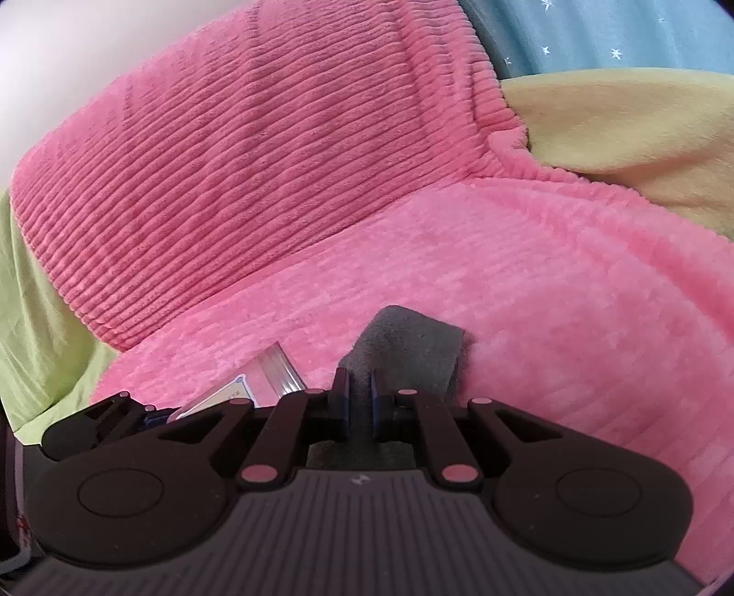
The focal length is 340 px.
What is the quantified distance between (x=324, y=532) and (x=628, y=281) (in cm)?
27.1

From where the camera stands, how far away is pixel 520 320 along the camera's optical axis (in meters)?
0.234

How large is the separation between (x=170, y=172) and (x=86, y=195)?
0.161 meters

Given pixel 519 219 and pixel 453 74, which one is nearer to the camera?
pixel 519 219

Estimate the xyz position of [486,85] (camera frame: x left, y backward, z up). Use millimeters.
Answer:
(-194, -435, 319)

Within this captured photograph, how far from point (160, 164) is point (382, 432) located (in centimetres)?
50.0

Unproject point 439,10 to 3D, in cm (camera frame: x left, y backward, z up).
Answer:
(-13.1, -41.4, 46.5)

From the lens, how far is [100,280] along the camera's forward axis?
1.514 feet

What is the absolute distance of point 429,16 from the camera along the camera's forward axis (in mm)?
414

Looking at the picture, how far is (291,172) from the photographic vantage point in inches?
18.67

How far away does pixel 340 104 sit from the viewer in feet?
1.497

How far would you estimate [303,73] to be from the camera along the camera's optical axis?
0.425 m

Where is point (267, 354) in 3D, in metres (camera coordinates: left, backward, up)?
(0.094, -0.338, -0.064)

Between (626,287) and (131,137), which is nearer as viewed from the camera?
(626,287)

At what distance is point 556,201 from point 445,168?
0.796ft

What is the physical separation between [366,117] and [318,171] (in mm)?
112

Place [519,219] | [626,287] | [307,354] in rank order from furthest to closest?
[519,219] → [307,354] → [626,287]

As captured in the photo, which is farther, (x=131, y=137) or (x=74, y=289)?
(x=74, y=289)

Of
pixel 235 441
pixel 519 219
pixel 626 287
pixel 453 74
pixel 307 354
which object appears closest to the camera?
pixel 235 441

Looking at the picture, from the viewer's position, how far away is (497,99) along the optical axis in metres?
0.434

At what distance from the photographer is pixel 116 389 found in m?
0.416

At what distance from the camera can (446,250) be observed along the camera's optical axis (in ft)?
1.211

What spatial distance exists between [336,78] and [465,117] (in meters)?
0.205
